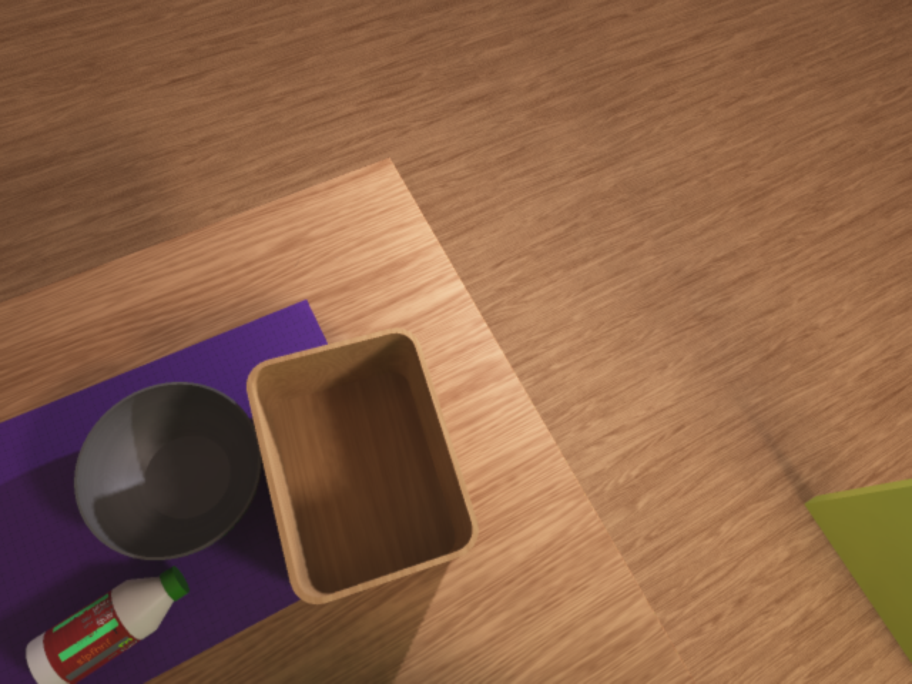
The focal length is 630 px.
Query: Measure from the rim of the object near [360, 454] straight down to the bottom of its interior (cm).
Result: 12.8
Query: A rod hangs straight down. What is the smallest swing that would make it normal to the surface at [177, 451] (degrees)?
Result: 0
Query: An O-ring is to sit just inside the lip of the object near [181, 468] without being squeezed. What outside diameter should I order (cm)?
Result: 16.5
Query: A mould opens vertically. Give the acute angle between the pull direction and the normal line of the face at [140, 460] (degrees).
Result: 38
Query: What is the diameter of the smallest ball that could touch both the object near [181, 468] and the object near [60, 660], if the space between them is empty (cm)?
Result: 1.5
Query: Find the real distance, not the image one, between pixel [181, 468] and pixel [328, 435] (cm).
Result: 15.5
